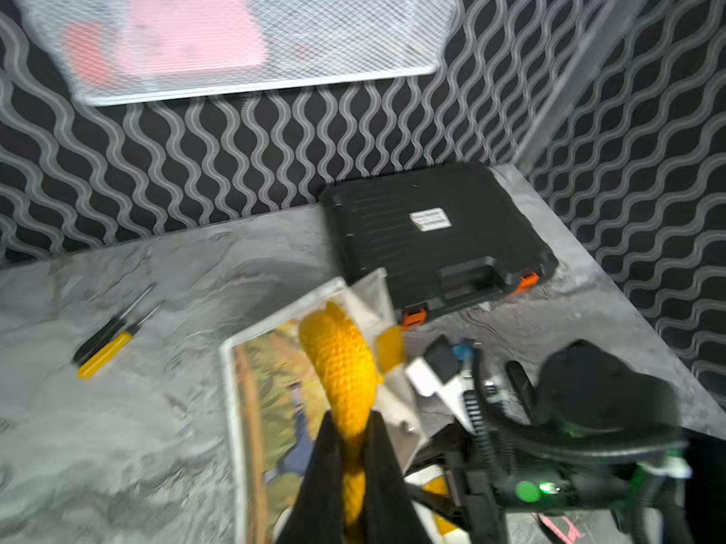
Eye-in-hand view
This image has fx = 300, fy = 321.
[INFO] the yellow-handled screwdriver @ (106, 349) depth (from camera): 446 millimeters.
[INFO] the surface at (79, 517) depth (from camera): 365 millimeters.
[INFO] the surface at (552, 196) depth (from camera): 741 millimeters.
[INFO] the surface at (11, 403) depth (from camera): 411 millimeters.
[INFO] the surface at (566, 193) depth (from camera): 706 millimeters.
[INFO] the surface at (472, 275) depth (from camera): 504 millimeters.
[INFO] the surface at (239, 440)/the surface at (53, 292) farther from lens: The surface at (53, 292).
